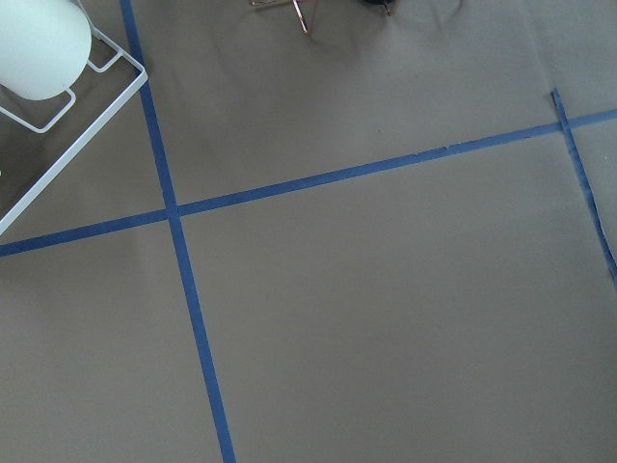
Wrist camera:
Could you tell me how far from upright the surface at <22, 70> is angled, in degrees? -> 13
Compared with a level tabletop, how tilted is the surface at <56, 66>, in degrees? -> 68
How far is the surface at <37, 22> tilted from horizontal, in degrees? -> 64
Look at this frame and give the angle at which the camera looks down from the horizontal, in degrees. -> 79
